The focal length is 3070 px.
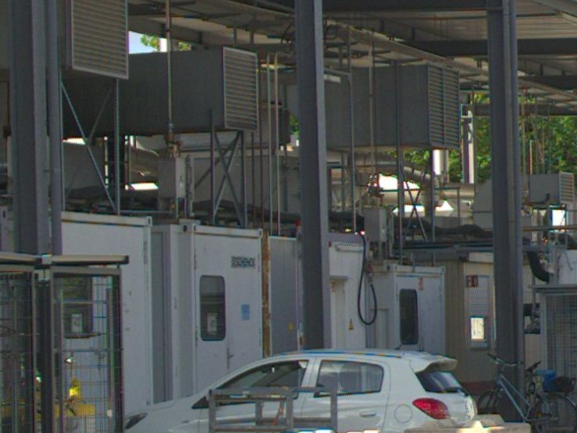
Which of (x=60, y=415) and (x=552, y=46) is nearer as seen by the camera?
(x=60, y=415)

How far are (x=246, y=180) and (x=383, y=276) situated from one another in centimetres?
376

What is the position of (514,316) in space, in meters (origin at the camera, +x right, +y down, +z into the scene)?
(3.74, 1.64, 50.51)

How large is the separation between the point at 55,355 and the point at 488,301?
26.5m

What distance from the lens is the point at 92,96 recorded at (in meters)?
35.8

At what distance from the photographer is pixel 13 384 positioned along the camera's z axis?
75.1ft

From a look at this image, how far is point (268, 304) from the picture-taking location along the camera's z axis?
40.4 meters

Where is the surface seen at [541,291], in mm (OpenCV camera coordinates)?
(3697, 1088, 44783)

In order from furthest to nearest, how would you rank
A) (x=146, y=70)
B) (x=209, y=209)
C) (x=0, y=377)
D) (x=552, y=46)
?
1. (x=552, y=46)
2. (x=209, y=209)
3. (x=146, y=70)
4. (x=0, y=377)

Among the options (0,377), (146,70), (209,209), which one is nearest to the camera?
(0,377)

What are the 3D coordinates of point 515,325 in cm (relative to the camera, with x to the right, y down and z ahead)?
(374, 178, 5050)

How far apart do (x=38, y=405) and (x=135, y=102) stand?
16883 mm

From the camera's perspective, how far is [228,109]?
40.5 meters

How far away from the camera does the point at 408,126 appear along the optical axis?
4687 cm

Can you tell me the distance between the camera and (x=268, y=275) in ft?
133

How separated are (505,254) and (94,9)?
1542cm

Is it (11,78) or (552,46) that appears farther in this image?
(552,46)

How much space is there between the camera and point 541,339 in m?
44.7

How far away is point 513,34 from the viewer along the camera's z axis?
5516cm

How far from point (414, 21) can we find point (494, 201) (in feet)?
16.2

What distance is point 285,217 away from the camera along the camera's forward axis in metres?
43.1

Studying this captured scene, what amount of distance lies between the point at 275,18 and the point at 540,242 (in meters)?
5.21
